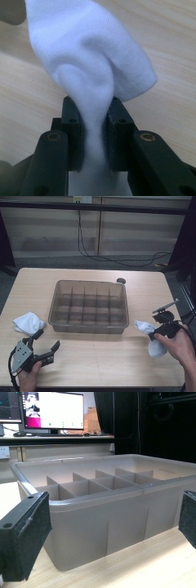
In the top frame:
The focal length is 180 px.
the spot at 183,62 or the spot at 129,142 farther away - the spot at 183,62
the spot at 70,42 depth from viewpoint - 8.0 cm
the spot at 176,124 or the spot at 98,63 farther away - the spot at 176,124
